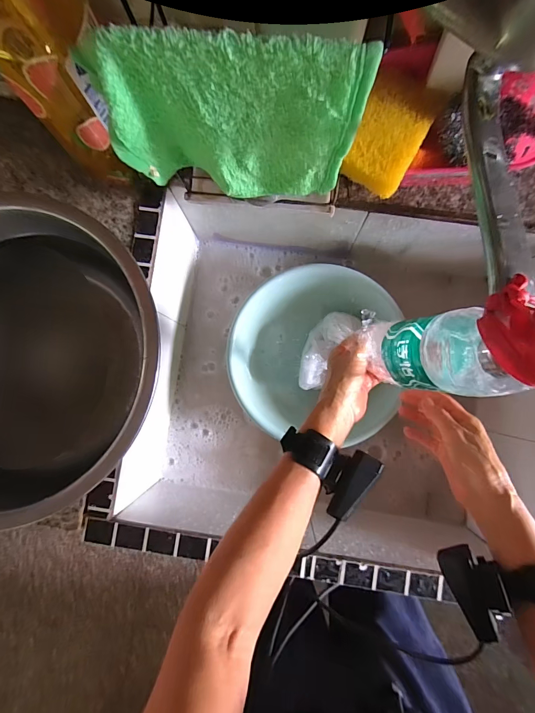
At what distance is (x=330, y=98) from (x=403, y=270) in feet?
1.55

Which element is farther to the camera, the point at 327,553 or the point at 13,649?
the point at 13,649

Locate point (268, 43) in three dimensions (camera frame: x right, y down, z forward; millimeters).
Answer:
(1, -201, 225)

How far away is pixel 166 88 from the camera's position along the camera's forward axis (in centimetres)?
26.6

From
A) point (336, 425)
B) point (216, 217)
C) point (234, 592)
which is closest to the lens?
point (234, 592)

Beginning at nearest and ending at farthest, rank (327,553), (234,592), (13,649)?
(234,592), (327,553), (13,649)

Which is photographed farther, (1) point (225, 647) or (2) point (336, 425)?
(2) point (336, 425)

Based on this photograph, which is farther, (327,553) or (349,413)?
(327,553)

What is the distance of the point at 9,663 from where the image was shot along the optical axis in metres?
1.08

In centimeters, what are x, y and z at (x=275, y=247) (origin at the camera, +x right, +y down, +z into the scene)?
(1.5, -21.2, 67.9)

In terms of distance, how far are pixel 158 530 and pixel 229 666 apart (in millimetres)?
258

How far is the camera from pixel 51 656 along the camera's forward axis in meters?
1.09

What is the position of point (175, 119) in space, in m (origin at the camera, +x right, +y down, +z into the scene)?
(-0.080, -0.206, 0.305)

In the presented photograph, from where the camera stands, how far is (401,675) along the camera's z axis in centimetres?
37.8

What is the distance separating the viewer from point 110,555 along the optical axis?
113.4 cm

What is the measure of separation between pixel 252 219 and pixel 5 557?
1300mm

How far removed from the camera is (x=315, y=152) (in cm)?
31.3

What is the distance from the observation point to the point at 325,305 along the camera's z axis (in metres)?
0.65

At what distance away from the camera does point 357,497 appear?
0.34 meters

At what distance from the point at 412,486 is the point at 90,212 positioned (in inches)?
27.65

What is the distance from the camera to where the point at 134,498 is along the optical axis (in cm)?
55.2

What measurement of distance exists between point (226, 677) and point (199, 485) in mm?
421

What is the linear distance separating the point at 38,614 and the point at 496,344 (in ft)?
4.90
